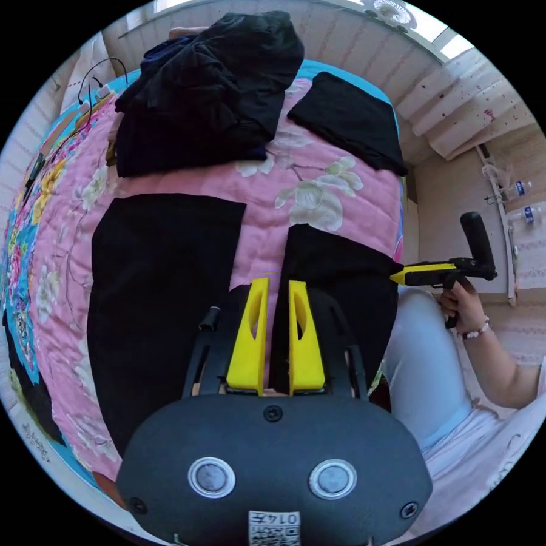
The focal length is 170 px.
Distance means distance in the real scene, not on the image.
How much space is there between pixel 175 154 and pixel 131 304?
0.228m

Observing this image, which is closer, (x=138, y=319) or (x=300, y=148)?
(x=138, y=319)

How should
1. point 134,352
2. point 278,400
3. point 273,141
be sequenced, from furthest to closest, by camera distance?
point 273,141
point 134,352
point 278,400

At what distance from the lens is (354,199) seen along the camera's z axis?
24.5cm

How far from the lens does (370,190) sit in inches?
9.85

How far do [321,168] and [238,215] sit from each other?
0.515ft

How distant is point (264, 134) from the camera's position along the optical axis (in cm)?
21.6

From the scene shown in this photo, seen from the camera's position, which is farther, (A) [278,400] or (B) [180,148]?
(B) [180,148]

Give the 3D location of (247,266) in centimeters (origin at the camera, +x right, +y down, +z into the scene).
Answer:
(-3.3, -0.9, 22.2)

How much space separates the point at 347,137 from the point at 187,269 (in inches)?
14.06

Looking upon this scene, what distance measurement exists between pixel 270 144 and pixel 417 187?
4.920 feet

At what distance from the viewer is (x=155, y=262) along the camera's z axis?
0.203 meters

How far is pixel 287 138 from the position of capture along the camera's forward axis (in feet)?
0.807

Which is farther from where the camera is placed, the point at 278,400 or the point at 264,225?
the point at 264,225

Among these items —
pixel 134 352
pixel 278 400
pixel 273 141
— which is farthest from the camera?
pixel 273 141

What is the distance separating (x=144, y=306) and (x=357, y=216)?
0.343 m

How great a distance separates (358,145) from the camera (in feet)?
0.810

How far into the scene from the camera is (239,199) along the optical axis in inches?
8.96

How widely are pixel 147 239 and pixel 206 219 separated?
0.093m

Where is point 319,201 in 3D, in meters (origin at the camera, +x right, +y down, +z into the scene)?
(0.069, -0.107, 0.240)

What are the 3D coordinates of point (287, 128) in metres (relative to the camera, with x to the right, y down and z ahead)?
(0.023, -0.261, 0.247)

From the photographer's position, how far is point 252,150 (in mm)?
222

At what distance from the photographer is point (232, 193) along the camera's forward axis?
0.227 m
